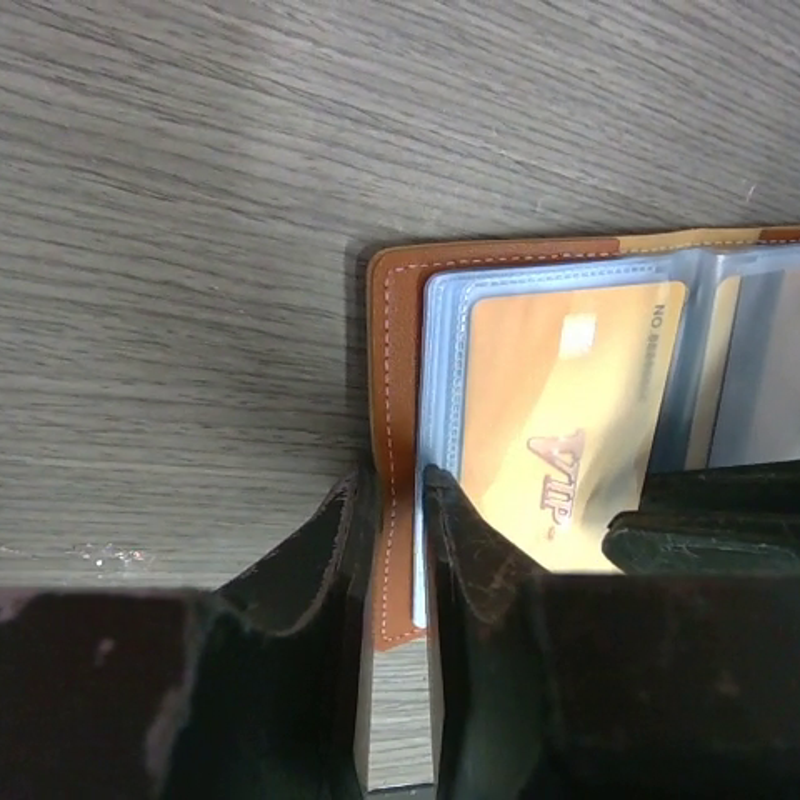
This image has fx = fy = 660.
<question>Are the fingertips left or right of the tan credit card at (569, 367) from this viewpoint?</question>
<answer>left</answer>
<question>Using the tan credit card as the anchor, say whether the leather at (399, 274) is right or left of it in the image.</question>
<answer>left</answer>
